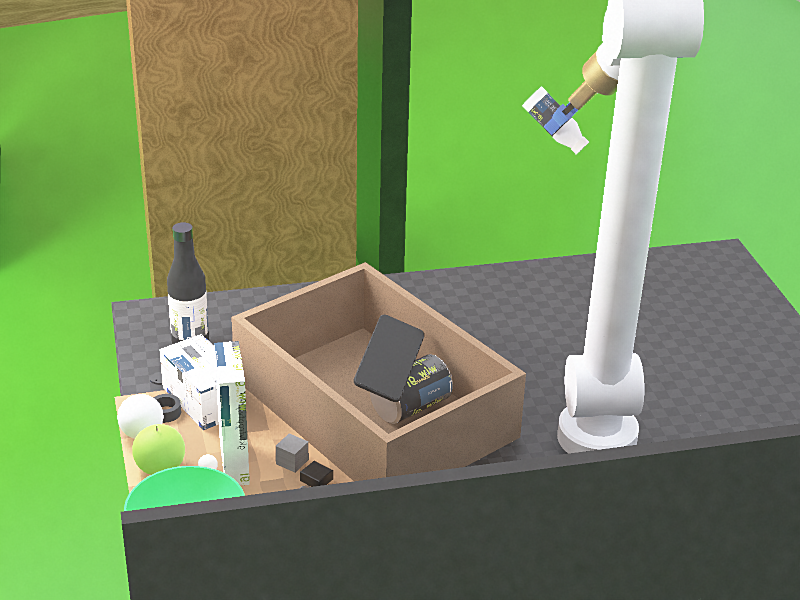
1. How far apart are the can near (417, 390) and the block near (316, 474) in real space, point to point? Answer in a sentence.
Measured in 3D, the distance from the can near (417, 390) to the block near (316, 474) is 21 centimetres.
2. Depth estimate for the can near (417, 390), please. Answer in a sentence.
The can near (417, 390) lies at roughly 213 centimetres from the camera.
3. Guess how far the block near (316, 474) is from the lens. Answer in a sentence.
The distance between the lens and the block near (316, 474) is 203 centimetres.
